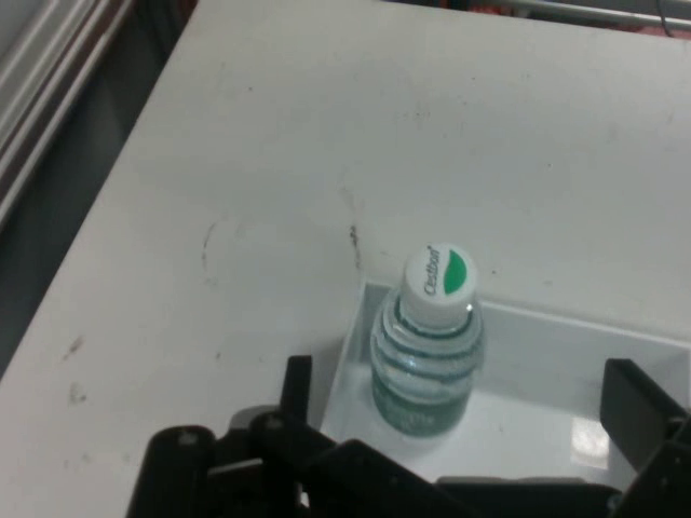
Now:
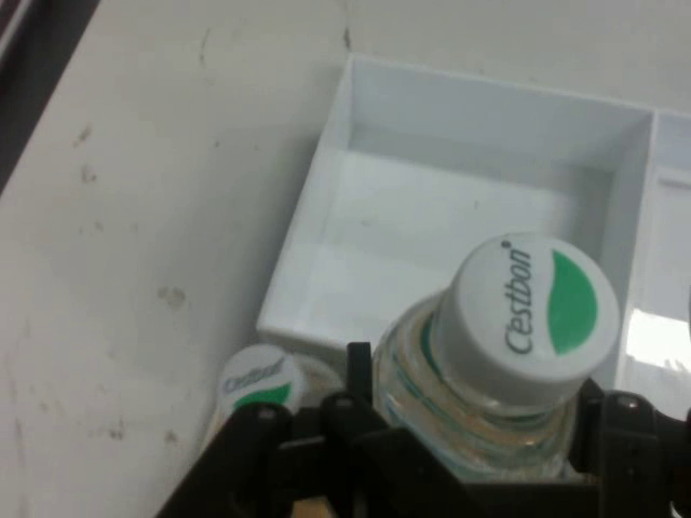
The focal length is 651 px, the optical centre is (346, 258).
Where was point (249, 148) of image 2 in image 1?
[260, 366]
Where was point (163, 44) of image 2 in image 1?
[170, 250]
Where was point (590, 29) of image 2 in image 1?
[610, 233]
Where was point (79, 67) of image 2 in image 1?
[81, 275]
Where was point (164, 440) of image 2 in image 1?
out of view
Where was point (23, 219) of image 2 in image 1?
[11, 454]
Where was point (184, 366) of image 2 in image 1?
out of view
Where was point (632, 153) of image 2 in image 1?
[675, 385]
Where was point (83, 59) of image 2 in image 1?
[85, 267]
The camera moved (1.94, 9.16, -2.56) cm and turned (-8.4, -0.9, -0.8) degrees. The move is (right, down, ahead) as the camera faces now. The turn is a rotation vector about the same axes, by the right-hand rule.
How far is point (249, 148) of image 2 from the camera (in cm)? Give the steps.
Match in image 1: (260, 366)
Lens distortion: small
Without the rotation = (260, 366) rotated by (8.4, 0.9, 0.8) degrees = (271, 268)
Parallax in y = 268 - 148 = 120 px
Pixels from centre = 268 - 258 = 10 px
Depth = (focal length * move down - pixels from centre * move ahead) / parallax = (651 * 9.16 - 10 * (-2.56)) / 120 = (5963.16 - (-25.6)) / 120 = 5988.76 / 120 = 49.9 cm
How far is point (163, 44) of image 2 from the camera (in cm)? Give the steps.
Match in image 1: (170, 250)
Lens distortion: small
Without the rotation = (170, 250) rotated by (8.4, 0.9, 0.8) degrees = (180, 151)
Parallax in y = 151 - 44 = 107 px
Pixels from centre = 151 - 258 = -107 px
Depth = (focal length * move down - pixels from centre * move ahead) / parallax = (651 * 9.16 - (-107) * (-2.56)) / 107 = (5963.16 - 273.92) / 107 = 5689.24 / 107 = 53.2 cm
